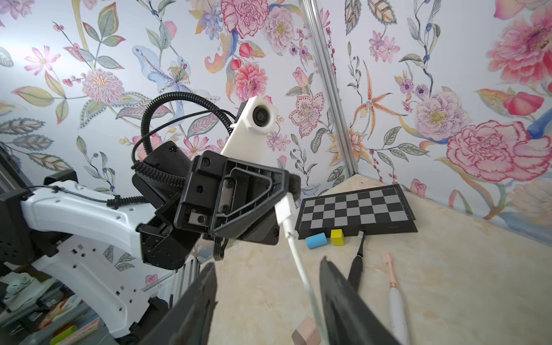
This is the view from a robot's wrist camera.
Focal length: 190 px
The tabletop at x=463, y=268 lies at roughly 37.4 cm from the camera.
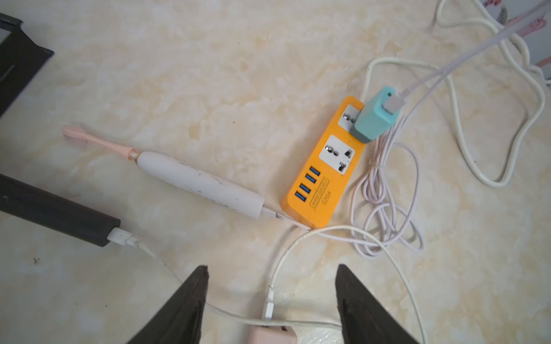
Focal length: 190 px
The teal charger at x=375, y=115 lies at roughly 18.9 cm from the camera.
